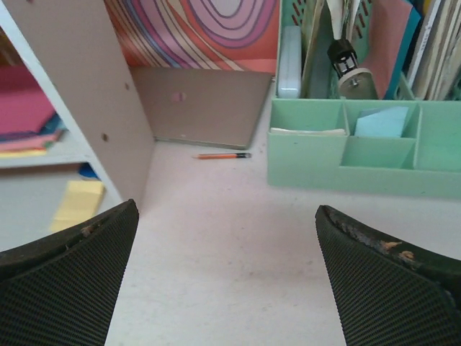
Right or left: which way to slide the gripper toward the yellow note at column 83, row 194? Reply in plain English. Hmm, left.
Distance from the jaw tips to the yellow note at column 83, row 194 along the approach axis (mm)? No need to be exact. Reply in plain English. The yellow note at column 83, row 194 is 142 mm ahead.
